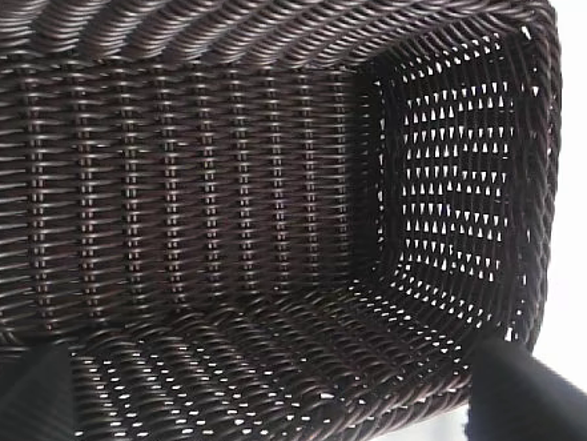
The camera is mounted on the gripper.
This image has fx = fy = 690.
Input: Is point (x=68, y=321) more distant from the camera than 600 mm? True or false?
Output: False.
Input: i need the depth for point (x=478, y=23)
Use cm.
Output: 30.3 cm.
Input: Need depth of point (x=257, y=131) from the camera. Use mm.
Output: 340 mm.
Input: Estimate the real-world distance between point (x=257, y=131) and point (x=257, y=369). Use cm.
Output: 11.8 cm.
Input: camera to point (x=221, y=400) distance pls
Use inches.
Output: 10.5 in.
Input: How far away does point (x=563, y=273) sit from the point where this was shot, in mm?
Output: 564 mm.
